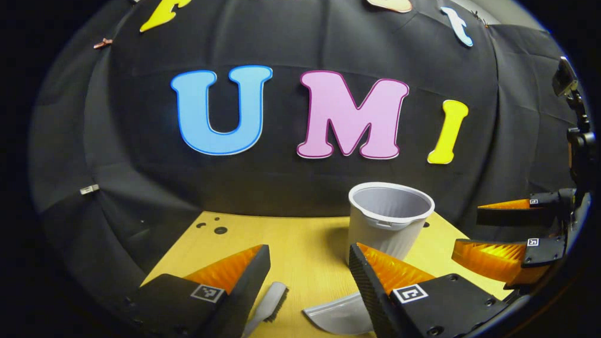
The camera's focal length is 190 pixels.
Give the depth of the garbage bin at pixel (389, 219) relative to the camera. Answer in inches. 12.7 in
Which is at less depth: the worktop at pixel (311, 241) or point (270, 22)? Point (270, 22)
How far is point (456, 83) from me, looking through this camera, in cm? 41.2 cm
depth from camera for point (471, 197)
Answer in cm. 61.0 cm
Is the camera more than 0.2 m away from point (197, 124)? Yes
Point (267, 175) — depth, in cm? 55.1 cm
